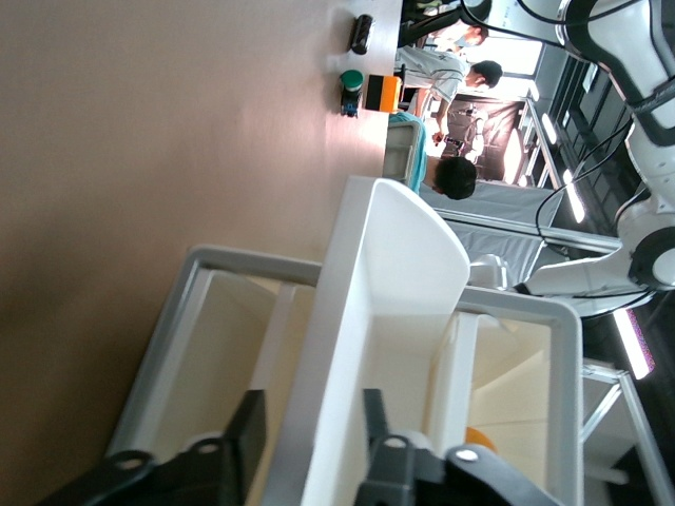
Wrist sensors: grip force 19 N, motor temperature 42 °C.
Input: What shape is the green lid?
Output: Round, like a disc
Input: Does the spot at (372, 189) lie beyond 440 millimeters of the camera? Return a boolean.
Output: false
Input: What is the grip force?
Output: The grip force is 19 N.
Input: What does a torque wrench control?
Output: How tightly a fastener is turned
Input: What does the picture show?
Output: A sideways view of a robot's black gripper at some pale open bins by a brown tabletop, with people and a white robot arm in the background.
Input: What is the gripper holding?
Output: It seems to be gripping the wall of a white plastic bin.
